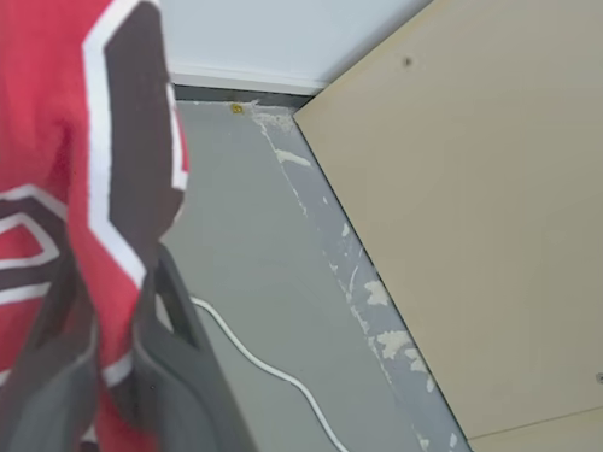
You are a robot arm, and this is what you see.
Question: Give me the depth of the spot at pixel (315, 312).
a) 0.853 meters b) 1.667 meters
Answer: a) 0.853 meters

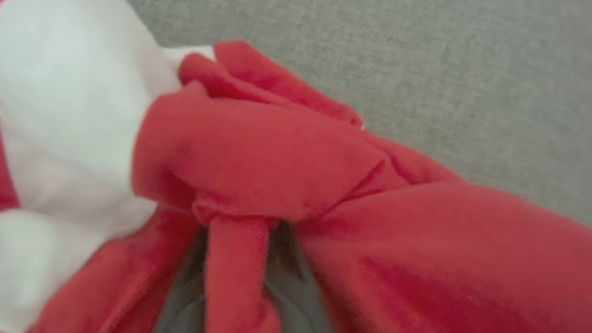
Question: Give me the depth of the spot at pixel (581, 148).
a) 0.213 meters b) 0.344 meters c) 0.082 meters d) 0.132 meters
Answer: d) 0.132 meters

